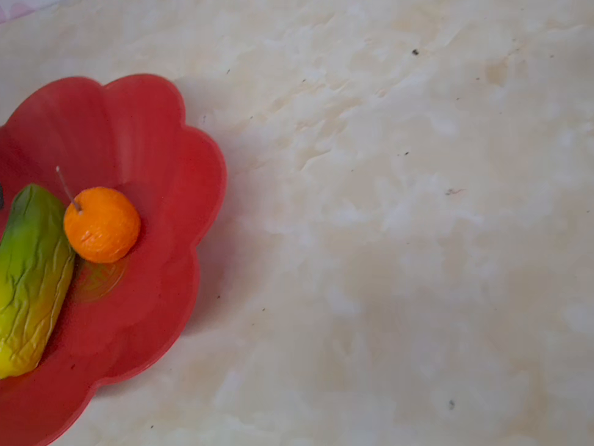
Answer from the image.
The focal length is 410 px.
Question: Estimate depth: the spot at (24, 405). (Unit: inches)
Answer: About 9.2 inches

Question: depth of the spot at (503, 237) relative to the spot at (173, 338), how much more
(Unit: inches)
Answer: About 1.4 inches

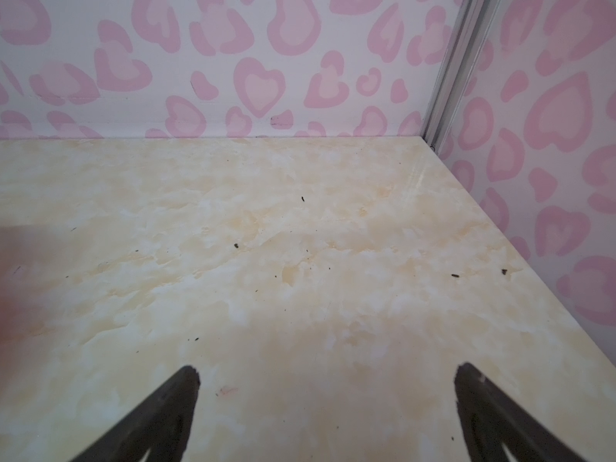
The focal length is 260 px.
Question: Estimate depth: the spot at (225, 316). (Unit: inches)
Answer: About 8.1 inches

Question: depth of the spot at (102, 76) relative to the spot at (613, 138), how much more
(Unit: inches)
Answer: About 5.4 inches

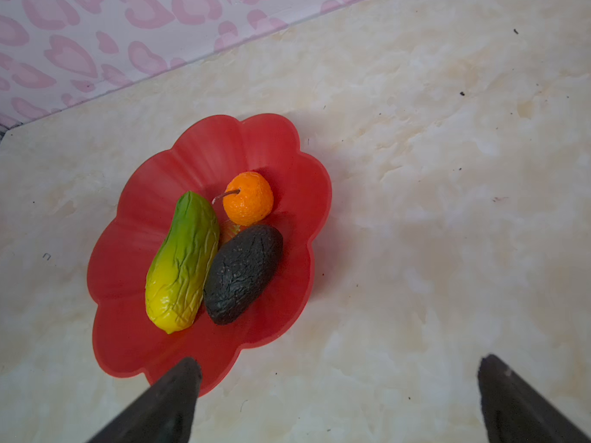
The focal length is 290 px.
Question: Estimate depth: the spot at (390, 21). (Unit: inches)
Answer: About 14.0 inches

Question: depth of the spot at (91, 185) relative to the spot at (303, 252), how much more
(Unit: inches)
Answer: About 9.1 inches

